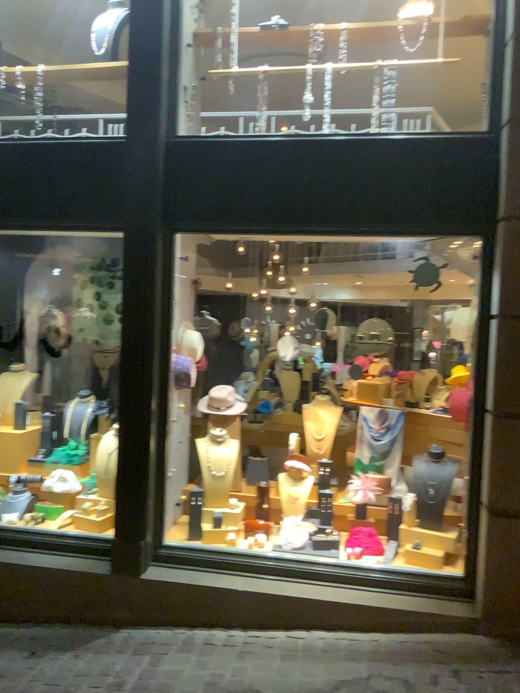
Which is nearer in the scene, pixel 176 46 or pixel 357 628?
pixel 357 628

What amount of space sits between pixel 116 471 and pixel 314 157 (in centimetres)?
203

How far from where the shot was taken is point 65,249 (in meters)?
4.74

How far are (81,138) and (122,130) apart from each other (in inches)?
9.4

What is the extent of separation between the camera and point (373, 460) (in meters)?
3.95

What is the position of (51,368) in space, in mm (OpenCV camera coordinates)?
(-1675, 236, 4656)

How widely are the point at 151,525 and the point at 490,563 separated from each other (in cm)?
180

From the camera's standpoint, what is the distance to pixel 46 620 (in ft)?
10.5

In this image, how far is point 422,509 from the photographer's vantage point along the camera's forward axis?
11.8 feet

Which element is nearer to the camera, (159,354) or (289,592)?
(289,592)

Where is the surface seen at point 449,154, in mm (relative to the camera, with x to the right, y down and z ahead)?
(974, -943, 2945)

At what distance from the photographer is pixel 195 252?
4535 mm

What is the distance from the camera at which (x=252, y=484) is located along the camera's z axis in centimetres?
390

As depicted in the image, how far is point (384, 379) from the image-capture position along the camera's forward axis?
312 centimetres

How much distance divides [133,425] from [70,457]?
116 cm

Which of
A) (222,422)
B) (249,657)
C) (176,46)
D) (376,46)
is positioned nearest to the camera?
(249,657)

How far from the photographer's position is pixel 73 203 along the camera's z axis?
332 centimetres

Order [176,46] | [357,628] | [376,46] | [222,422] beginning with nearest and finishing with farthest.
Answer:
[357,628] → [176,46] → [376,46] → [222,422]

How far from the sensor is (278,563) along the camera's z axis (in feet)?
10.4

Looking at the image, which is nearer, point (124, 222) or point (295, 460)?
point (124, 222)

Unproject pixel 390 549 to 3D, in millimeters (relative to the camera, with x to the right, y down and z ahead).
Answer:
(753, 1210, 3311)

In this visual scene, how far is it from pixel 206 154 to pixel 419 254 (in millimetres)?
1287

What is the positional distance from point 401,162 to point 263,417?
1854 mm
